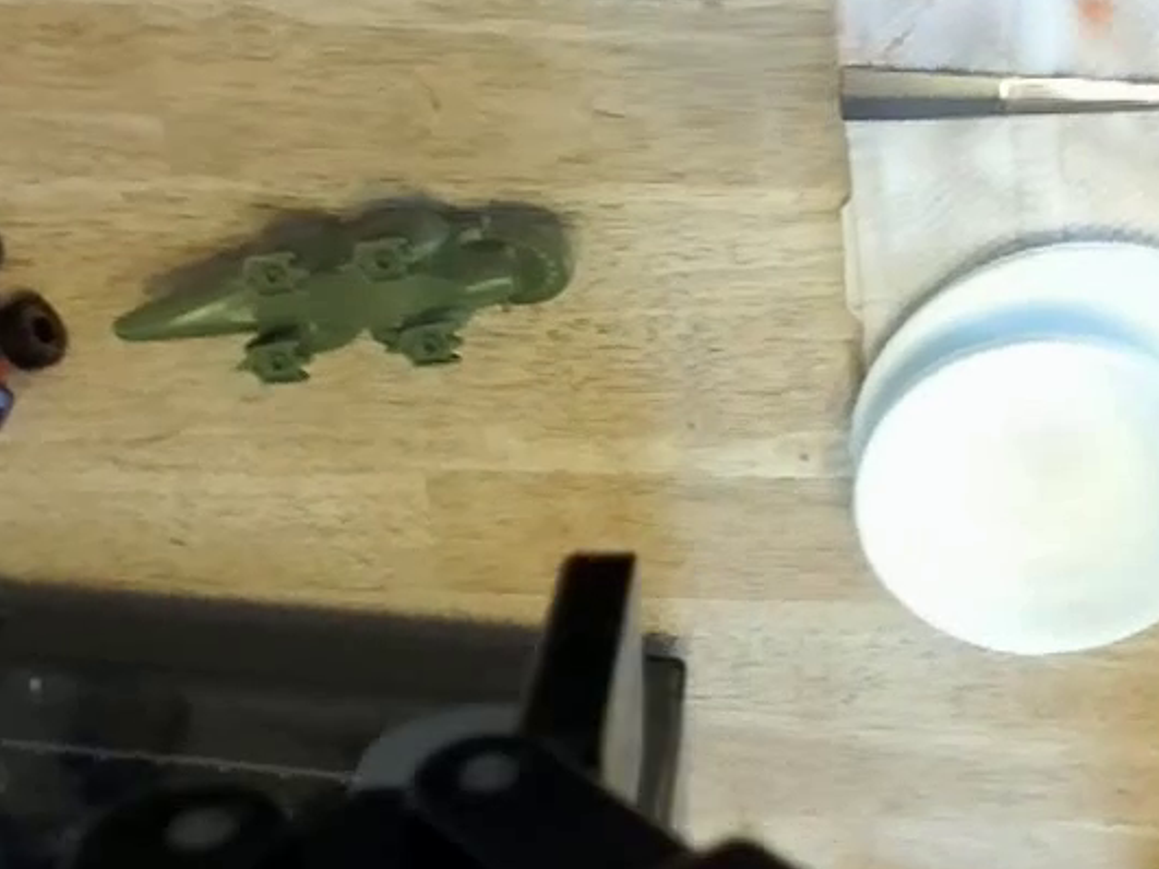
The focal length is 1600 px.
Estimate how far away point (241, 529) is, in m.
0.686
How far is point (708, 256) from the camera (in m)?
0.589
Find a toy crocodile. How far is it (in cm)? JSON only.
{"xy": [389, 271], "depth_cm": 54.0}
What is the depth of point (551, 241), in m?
0.558
